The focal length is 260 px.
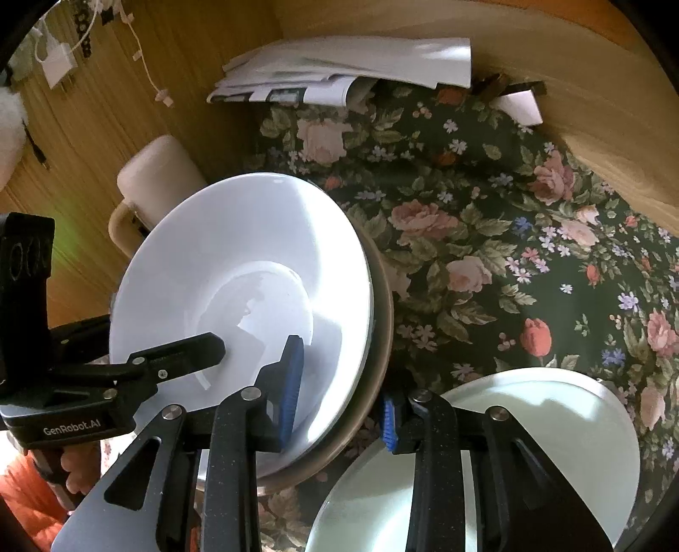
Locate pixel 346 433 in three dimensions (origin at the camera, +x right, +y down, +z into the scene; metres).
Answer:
(0.004, 0.049, 0.075)

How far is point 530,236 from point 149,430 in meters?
0.265

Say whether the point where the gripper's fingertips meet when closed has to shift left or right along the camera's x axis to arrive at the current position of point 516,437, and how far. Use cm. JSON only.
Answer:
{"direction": "right", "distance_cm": 5.2}

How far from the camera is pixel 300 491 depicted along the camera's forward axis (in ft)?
0.383

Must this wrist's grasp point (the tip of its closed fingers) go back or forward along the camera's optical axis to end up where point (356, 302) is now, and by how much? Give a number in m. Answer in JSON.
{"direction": "back", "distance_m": 0.044}

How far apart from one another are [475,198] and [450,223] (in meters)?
0.046

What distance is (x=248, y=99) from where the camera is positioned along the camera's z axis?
0.200m

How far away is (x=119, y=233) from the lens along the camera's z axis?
19.5 cm

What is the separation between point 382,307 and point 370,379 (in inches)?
1.06

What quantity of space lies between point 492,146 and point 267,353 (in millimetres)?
232

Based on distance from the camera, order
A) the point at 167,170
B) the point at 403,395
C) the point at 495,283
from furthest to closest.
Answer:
1. the point at 167,170
2. the point at 495,283
3. the point at 403,395

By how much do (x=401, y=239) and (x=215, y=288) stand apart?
14.8cm

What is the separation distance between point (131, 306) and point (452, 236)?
0.238m

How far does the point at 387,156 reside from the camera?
22.3 cm

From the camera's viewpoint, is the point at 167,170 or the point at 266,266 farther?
the point at 167,170

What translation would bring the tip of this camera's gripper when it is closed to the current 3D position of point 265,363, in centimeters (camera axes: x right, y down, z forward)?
(-3.6, 0.6, 0.1)

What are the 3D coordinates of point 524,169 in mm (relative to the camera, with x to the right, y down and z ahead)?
(173, -101, 174)

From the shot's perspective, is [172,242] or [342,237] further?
[172,242]

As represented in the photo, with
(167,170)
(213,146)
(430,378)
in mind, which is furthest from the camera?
(213,146)

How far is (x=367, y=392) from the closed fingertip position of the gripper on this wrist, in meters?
0.049

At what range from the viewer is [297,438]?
0.236ft

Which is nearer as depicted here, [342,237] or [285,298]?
[342,237]

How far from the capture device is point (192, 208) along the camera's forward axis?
0.139 metres

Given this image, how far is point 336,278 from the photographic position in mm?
117

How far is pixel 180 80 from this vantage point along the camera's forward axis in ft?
0.675

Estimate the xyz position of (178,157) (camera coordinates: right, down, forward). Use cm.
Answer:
(-15.2, -12.3, 20.6)

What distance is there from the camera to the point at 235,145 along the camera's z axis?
29.8 centimetres
